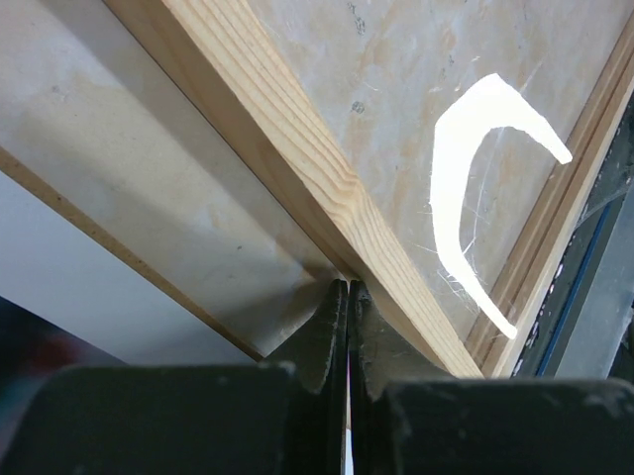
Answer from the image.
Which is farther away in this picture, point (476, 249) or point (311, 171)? Point (476, 249)
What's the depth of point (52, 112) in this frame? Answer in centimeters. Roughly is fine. 8cm
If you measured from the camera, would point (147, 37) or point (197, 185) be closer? Point (147, 37)
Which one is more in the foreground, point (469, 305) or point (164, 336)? Point (164, 336)
